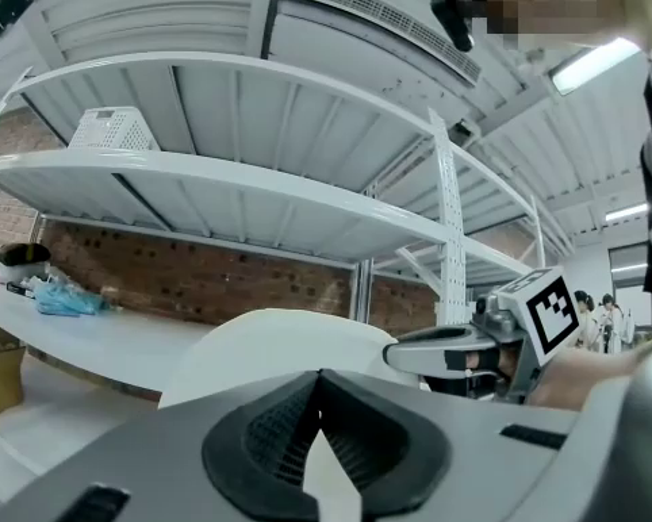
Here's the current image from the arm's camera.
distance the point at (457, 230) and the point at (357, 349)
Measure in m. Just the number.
0.602
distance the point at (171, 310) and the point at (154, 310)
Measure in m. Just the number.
0.086
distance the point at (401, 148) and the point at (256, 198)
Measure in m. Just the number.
0.663
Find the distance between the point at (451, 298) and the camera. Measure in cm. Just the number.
53.2
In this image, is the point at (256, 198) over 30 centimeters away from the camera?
yes
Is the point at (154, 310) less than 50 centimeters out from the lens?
no
